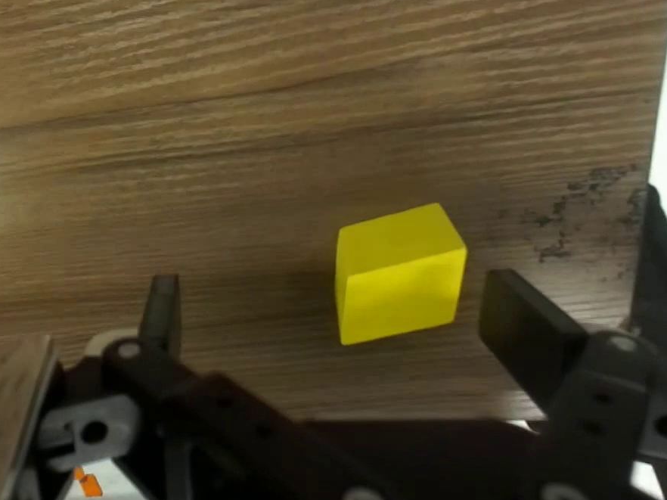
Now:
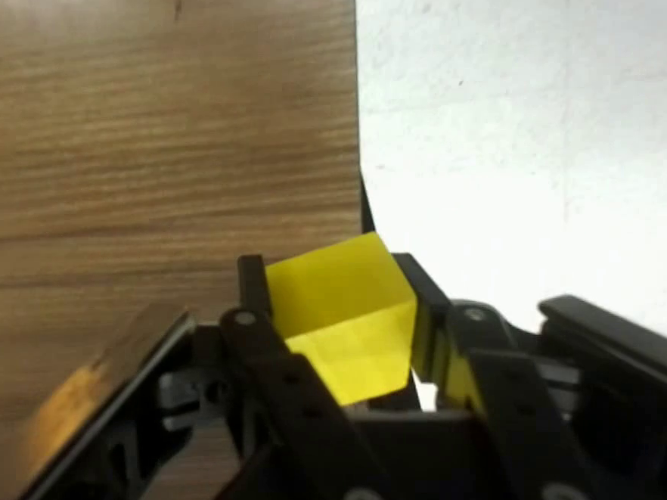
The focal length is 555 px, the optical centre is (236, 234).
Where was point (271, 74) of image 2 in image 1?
out of view
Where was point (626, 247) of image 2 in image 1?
out of view
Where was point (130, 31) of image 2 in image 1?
out of view
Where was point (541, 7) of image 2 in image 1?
out of view
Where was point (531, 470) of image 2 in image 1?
on the gripper
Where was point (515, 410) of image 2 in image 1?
on the gripper
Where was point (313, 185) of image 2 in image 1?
[611, 0]
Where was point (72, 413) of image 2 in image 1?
on the gripper
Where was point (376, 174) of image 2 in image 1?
hidden
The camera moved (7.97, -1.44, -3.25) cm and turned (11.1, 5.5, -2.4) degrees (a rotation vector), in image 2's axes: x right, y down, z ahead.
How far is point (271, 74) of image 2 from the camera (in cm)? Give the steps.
In image 1: out of view, so can't triangulate
Depth by eye ~ 23.7 cm
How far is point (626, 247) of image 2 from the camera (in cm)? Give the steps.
In image 1: out of view, so can't triangulate
Depth by eye ~ 96.4 cm
